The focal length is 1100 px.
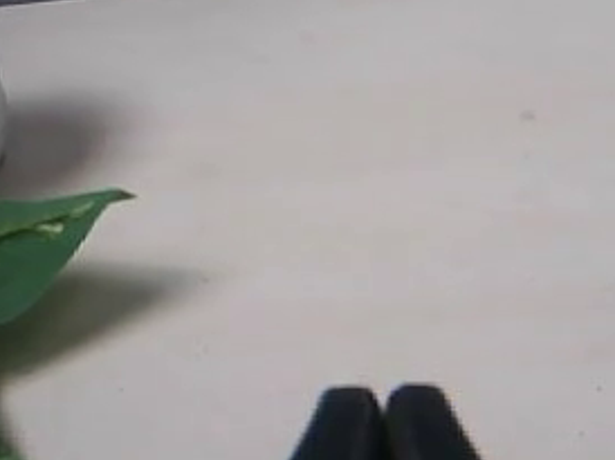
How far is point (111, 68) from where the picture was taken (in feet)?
2.150

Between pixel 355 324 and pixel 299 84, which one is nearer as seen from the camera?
pixel 355 324

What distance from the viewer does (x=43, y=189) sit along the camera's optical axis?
1.805 ft

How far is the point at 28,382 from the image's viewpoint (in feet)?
1.416

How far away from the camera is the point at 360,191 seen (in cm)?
49.3

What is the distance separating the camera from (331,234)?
0.472 m

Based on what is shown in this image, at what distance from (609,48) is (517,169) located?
119 mm

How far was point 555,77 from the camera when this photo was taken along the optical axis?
0.544 metres

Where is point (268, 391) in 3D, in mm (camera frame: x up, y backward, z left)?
(-58, -400, 14)

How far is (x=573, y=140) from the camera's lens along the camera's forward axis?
49.5 centimetres

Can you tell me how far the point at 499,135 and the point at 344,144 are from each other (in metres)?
0.075

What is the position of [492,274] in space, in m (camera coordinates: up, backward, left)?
(-0.017, -0.428, -0.072)

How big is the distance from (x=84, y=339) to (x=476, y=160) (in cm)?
18.8

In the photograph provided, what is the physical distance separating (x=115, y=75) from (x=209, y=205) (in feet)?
0.560

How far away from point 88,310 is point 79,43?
0.929 ft

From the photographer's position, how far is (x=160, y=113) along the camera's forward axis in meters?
0.594

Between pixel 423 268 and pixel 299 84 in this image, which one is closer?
pixel 423 268

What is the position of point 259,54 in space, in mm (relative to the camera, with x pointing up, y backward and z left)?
(101, -631, 28)

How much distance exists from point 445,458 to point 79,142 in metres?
0.507

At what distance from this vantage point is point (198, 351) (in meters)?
0.426
